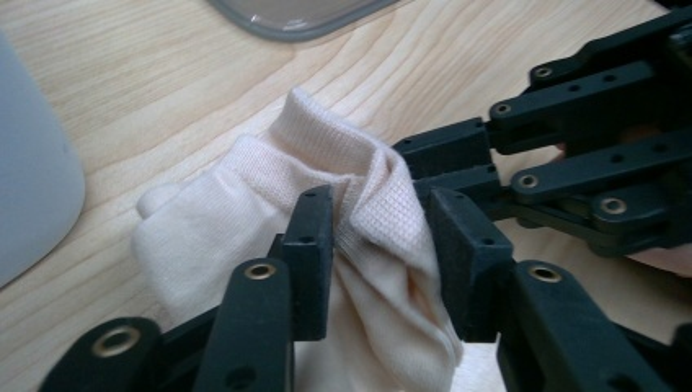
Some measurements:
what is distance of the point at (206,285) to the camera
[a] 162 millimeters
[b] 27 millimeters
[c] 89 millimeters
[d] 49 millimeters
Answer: c
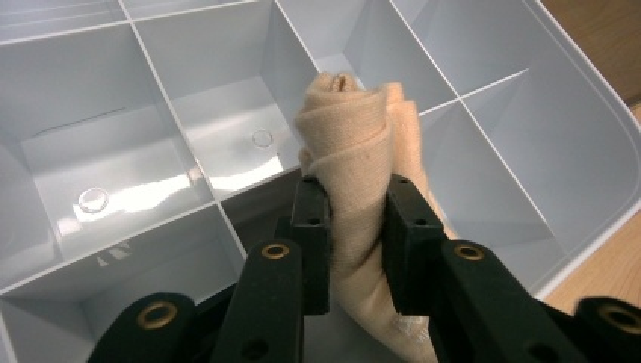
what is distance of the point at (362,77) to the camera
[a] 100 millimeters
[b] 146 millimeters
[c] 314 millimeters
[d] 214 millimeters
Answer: d
